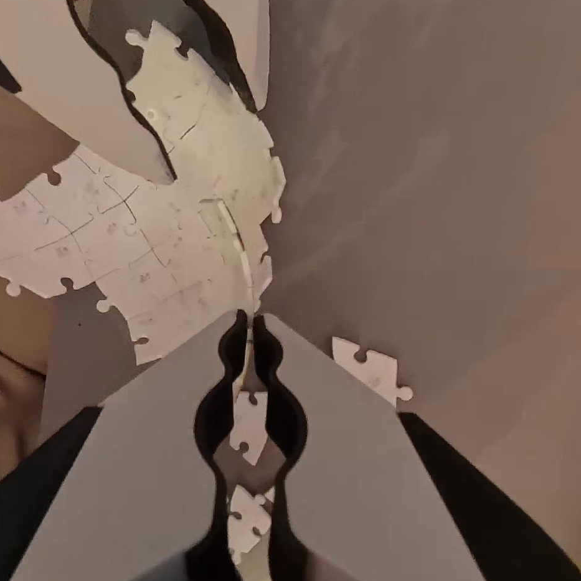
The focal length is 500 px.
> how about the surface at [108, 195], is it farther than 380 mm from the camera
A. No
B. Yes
A
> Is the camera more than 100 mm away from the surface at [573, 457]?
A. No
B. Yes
B
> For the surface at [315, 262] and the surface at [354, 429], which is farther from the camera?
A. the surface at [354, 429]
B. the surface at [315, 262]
B
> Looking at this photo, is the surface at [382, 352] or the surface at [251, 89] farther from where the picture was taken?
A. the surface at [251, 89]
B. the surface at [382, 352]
B
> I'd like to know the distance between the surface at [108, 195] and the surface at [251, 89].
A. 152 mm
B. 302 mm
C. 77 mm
C
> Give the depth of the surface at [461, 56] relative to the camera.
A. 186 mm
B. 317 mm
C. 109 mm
A
